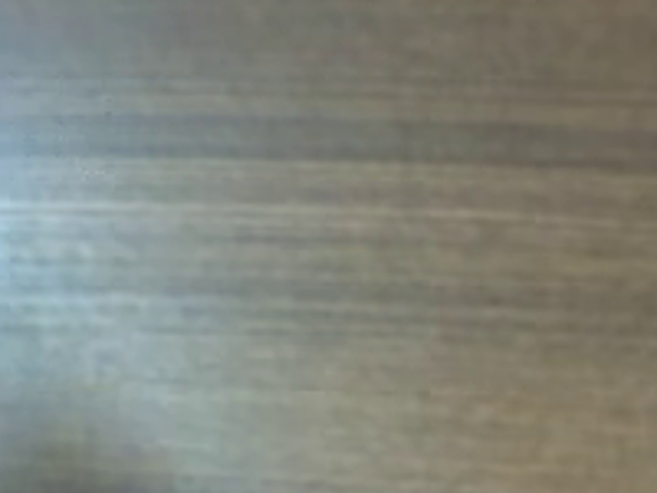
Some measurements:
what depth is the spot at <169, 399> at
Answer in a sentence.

The spot at <169, 399> is at a depth of 0.314 meters.

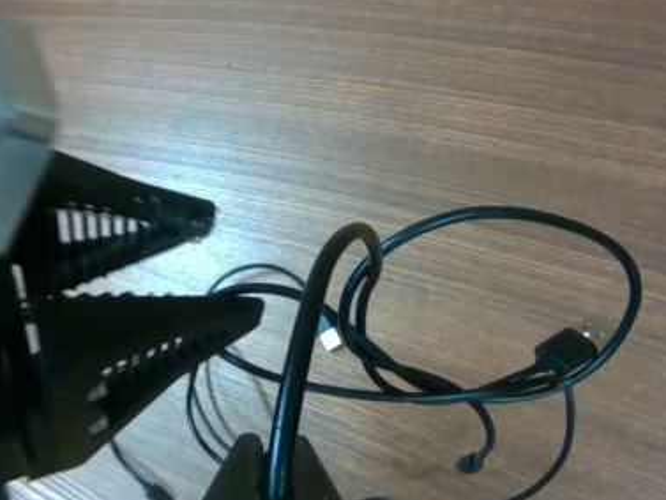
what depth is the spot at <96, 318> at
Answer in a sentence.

The spot at <96, 318> is at a depth of 0.148 meters.

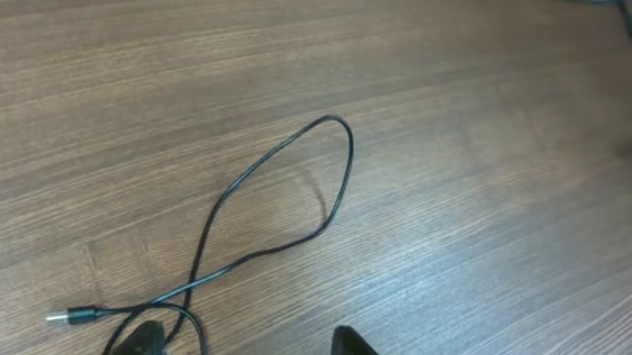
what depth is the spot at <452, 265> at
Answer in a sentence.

The spot at <452, 265> is at a depth of 0.462 meters.

